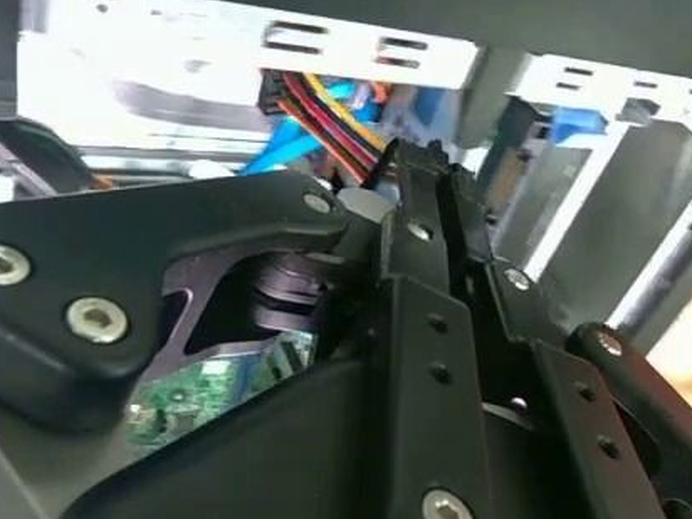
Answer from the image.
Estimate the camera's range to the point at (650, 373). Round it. 12 centimetres
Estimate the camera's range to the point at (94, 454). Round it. 7 centimetres
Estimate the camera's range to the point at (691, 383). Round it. 68 centimetres
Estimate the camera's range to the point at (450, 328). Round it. 9 centimetres
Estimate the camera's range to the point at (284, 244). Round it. 11 centimetres
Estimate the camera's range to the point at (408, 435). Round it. 7 centimetres
